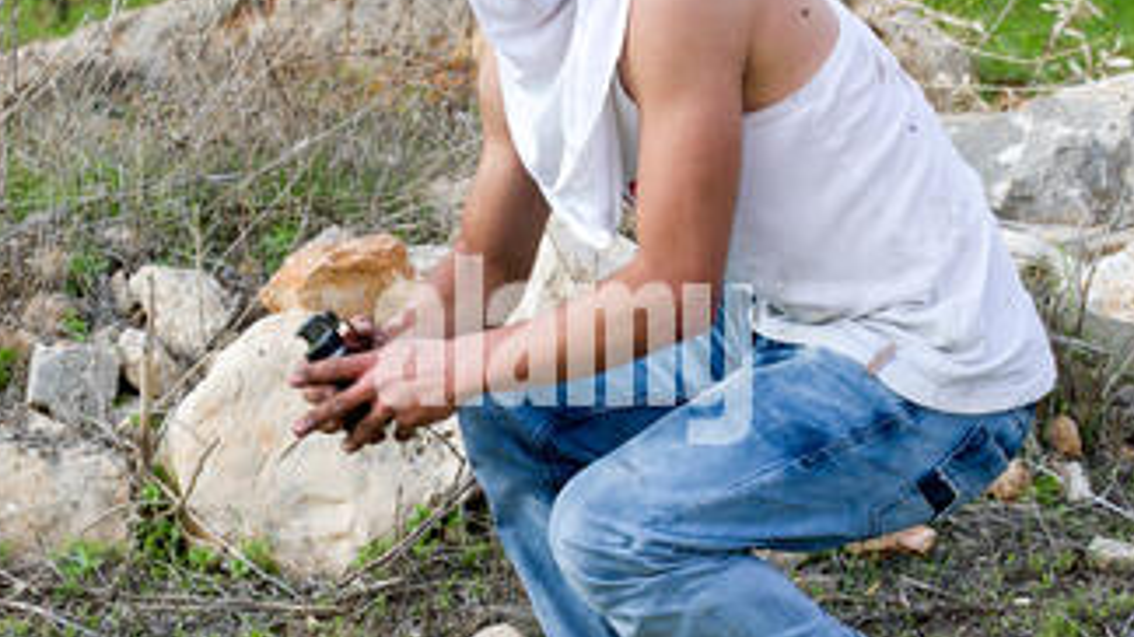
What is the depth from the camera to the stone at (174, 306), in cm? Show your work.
Edge pixels: (138, 268), (215, 344)
True span parallel to the image plane ≈ 25.0 cm
Span in pixels = √((215 − 138)² + (344 − 268)²) = 108 px
Focal length ≈ 1860 px
Depth = focal length × true span ÷ span in pixels = 1860 × 25.0 ÷ 108 = 430.6 cm
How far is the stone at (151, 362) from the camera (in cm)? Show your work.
Edge pixels: (117, 337), (170, 390)
True span parallel to the image plane ≈ 16.7 cm
Span in pixels = √((170 − 117)² + (390 − 337)²) = 75 px
Depth = focal length × true span ÷ span in pixels = 1860 × 16.7 ÷ 75 = 414.2 cm
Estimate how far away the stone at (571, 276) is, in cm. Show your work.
Edge pixels: (555, 219), (511, 321)
True span parallel to the image plane ≈ 23.5 cm
Span in pixels = √((555 − 511)² + (321 − 219)²) = 111 px
Depth = focal length × true span ÷ span in pixels = 1860 × 23.5 ÷ 111 = 393.8 cm
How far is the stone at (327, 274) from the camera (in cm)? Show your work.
Edge pixels: (274, 272), (412, 280)
True span parallel to the image plane ≈ 30.6 cm
Span in pixels = √((412 − 274)² + (280 − 272)²) = 138 px
Depth = focal length × true span ÷ span in pixels = 1860 × 30.6 ÷ 138 = 412.4 cm
